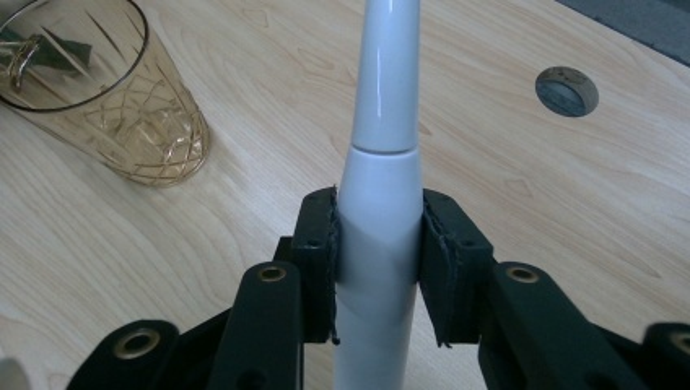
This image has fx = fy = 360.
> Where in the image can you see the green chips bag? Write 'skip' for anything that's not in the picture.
skip
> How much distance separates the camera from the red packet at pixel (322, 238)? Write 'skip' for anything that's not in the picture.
skip
> Depth to the round dark grommet at pixel (567, 91), please. Write 'skip' for anything that's not in the picture.
28.5 centimeters
> How far away does the white handle at pixel (383, 153) sit from the point where this was shot? Write 'skip' for anything that's not in the picture.
7.9 centimeters
> How far back from the lens is the spot at pixel (529, 168)?
25.7 centimeters
> what depth is the spot at pixel (209, 265) at
23.1 centimeters
